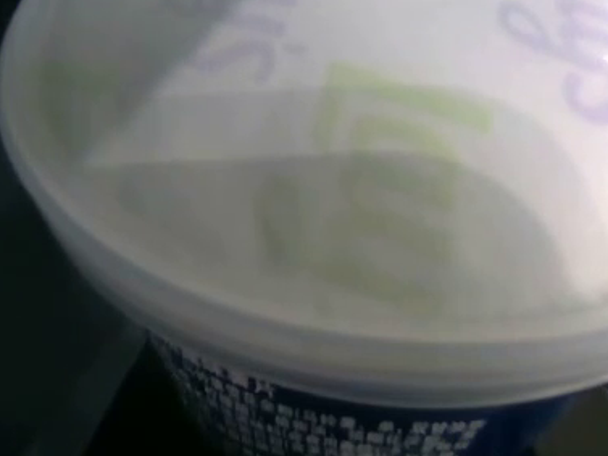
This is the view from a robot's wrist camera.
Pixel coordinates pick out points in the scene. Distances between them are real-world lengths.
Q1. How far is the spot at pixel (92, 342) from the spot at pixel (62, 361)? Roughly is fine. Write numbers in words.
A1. two centimetres

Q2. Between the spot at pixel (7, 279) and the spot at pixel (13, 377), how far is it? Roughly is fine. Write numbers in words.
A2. six centimetres

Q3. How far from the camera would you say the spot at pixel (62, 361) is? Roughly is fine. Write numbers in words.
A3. twenty-eight centimetres

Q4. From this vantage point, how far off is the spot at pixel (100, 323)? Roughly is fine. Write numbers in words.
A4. twenty-nine centimetres

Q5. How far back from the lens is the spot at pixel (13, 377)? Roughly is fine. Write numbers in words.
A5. twenty-seven centimetres

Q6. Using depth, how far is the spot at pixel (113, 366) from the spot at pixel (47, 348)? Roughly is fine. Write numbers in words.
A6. four centimetres

